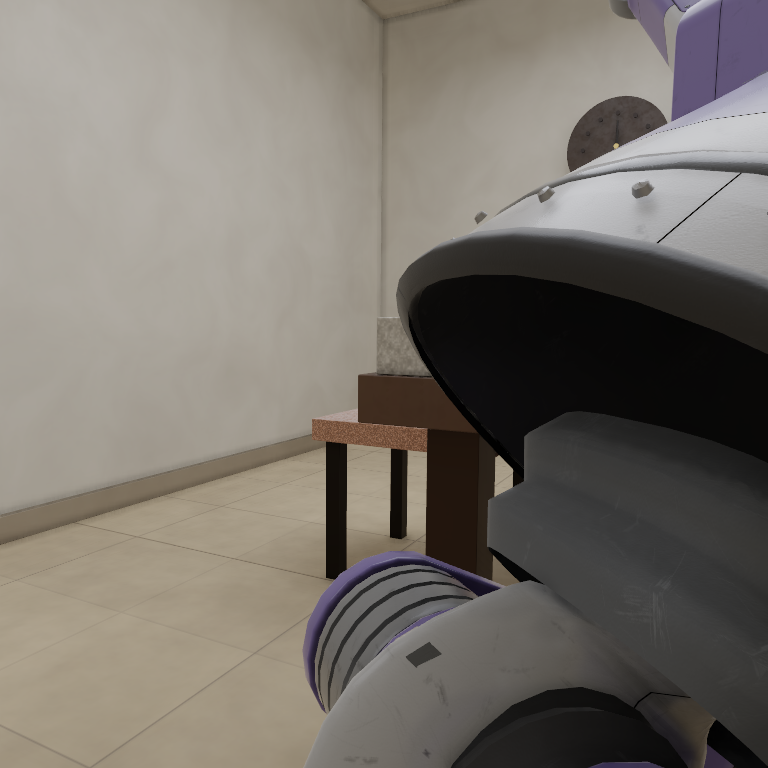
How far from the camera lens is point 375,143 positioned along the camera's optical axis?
4201 millimetres

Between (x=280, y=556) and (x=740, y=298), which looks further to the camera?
(x=280, y=556)

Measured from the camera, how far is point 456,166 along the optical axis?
405.0cm

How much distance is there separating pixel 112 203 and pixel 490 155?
2368mm

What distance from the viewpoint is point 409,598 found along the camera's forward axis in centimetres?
28.2

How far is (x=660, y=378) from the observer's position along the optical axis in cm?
35.7

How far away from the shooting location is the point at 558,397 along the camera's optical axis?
35.6 centimetres

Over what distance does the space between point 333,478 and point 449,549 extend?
100.2cm

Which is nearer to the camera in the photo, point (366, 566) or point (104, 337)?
point (366, 566)

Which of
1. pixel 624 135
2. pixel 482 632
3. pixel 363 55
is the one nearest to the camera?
pixel 482 632

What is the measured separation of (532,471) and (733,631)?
0.106 meters

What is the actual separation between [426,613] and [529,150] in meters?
3.954

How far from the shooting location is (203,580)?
181.2 centimetres

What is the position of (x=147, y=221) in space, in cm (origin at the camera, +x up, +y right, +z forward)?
(65.1, -94.8, 258.4)

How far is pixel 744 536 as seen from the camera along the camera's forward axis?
165 millimetres

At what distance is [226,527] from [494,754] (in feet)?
7.272

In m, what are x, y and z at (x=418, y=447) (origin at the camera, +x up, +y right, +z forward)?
(-0.161, 0.088, 1.637)

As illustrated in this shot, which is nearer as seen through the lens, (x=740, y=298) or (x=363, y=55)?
(x=740, y=298)

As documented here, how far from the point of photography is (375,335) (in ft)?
14.217

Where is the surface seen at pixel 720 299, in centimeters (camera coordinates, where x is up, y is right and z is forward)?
(1.5, 6.0, 11.5)

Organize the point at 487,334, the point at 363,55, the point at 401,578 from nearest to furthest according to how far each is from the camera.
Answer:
the point at 401,578
the point at 487,334
the point at 363,55

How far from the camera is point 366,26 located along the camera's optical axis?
402.5 centimetres

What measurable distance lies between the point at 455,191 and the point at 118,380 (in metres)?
2.468
